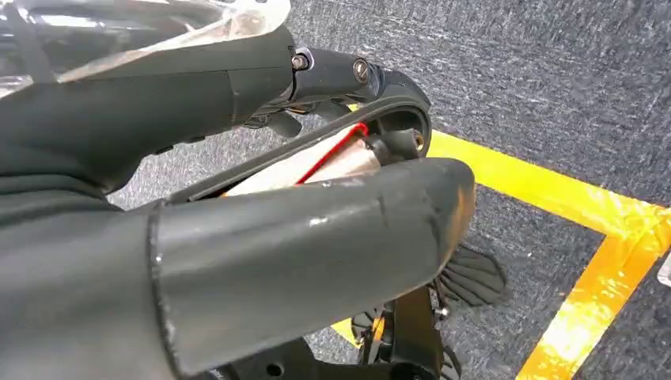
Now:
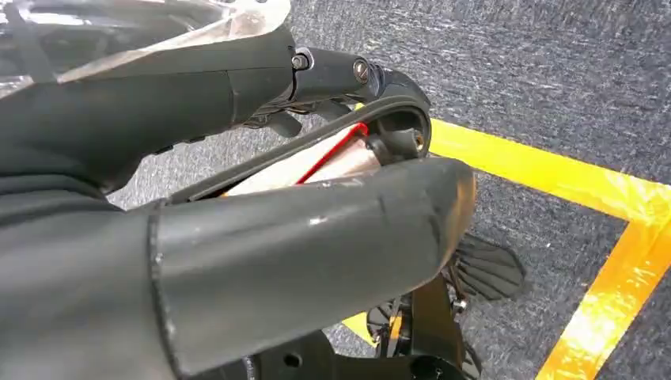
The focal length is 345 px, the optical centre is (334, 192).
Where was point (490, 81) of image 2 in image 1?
[480, 93]
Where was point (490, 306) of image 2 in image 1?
[472, 312]
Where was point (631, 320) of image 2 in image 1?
[605, 329]
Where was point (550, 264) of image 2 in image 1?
[530, 273]
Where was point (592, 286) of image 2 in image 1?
[569, 296]
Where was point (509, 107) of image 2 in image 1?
[497, 118]
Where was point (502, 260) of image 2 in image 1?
[484, 268]
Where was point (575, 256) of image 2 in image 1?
[555, 267]
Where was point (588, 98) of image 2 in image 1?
[572, 114]
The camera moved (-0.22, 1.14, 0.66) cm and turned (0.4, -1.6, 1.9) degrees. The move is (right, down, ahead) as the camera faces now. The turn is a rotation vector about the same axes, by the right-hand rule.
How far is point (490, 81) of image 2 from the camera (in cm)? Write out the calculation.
In image 1: (480, 93)
Lens distortion: small
With the camera's turn undone = (480, 93) rotated by (-0.4, 1.6, -1.9) degrees = (488, 89)
Shift in y = 89 − 81 = 8 px, too small to triangulate
Estimated depth ≈ 57.3 cm
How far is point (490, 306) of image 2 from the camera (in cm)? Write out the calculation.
In image 1: (472, 312)
Lens distortion: small
With the camera's turn undone = (472, 312) rotated by (-0.4, 1.6, -1.9) degrees = (488, 311)
Shift in y = 311 − 306 = 5 px, too small to triangulate
Estimated depth ≈ 59.9 cm
